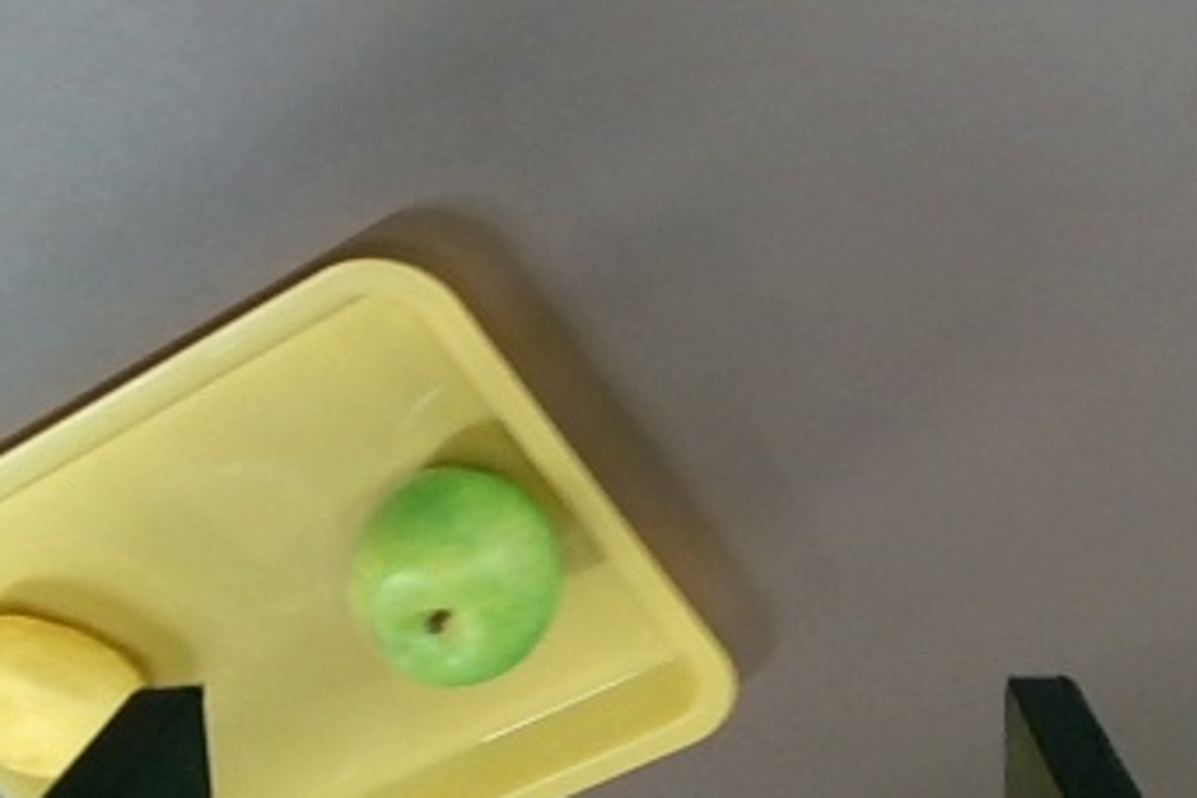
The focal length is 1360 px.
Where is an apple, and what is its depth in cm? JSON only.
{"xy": [460, 561], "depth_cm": 50.0}
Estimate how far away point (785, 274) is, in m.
0.521
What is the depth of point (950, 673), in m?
0.600
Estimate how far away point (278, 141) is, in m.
0.507
